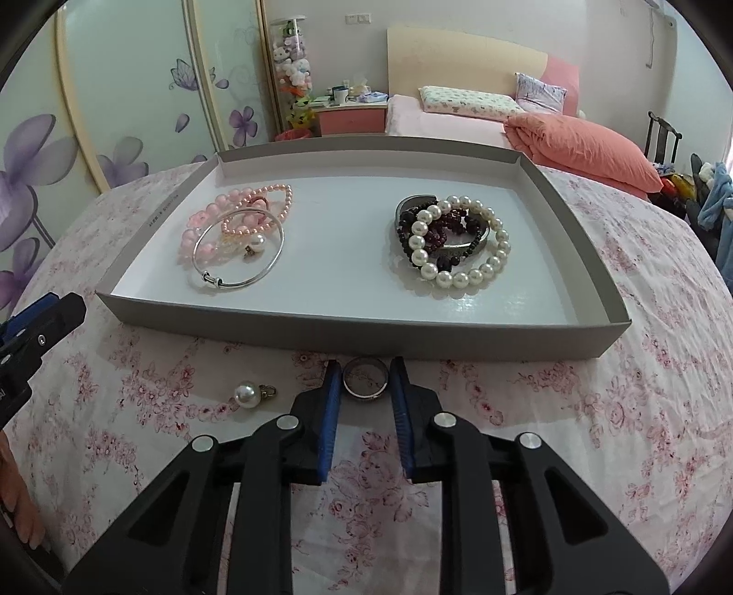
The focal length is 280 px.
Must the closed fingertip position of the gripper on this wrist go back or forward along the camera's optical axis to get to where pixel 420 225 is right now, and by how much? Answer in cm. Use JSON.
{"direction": "forward", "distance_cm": 3.0}

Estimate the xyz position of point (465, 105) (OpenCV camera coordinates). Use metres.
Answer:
(0.573, -1.111, 1.287)

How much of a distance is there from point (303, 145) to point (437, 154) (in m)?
0.132

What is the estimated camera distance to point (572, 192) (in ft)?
0.782

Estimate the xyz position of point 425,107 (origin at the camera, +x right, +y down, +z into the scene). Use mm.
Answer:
(345, -1096, 1346)

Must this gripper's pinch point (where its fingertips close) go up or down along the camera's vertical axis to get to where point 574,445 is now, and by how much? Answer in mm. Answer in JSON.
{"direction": "down", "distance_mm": 34}

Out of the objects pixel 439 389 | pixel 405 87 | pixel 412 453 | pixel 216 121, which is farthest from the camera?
pixel 405 87

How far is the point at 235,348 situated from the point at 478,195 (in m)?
0.219

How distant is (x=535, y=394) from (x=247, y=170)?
1.030 ft

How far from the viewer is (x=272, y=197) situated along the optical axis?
22.0cm

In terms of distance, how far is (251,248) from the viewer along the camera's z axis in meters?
0.180

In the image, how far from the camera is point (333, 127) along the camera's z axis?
1.622 meters

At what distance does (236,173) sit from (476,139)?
1.198 metres

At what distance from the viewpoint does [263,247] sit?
0.185m

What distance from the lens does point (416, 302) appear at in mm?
152

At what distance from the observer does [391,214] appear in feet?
0.669

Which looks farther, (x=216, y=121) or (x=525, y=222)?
(x=216, y=121)

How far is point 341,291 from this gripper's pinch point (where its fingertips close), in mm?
52

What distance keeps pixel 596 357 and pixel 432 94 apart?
5.874ft

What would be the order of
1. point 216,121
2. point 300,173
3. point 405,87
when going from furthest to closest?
point 405,87, point 216,121, point 300,173

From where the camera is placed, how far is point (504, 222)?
7.73 inches

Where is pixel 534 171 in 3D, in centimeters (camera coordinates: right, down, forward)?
(15.0, -11.2, 20.1)

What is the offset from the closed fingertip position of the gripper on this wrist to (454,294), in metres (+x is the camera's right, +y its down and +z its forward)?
(0.048, -0.038, 0.025)

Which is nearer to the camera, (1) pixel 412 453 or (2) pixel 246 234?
(1) pixel 412 453

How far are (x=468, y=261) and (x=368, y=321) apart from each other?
96 millimetres

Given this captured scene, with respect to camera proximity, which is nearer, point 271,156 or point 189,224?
point 189,224

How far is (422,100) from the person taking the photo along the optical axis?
4.686 feet
